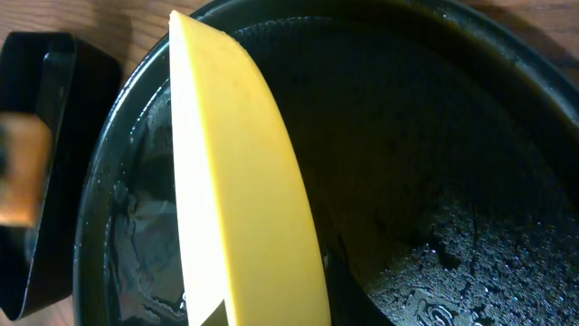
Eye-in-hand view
**Question:** Pixel [340, 218] and pixel [178, 243]: which is further from the camera?
**Answer:** pixel [178, 243]

**Question:** Depth reading at pixel [234, 223]? Use cm.
**Answer:** around 5.9 cm

**Question:** Does pixel [314, 44] appear closer to the camera than pixel [195, 102] in this picture?
**Answer:** no

**Question:** between pixel [33, 276] and pixel [357, 244] which is further from camera
**Answer:** pixel [33, 276]

**Question:** In three-dimensional space, how far apart are pixel [357, 244] and pixel [234, 223]? Use cm.
**Answer:** around 10.9 cm

**Question:** Quick check: how far is pixel [178, 243] from pixel [33, 276]? Use cm.
**Answer:** around 15.0 cm

**Question:** Distance from pixel [340, 218] to pixel [195, 102]? Use cm.
**Answer:** around 11.3 cm

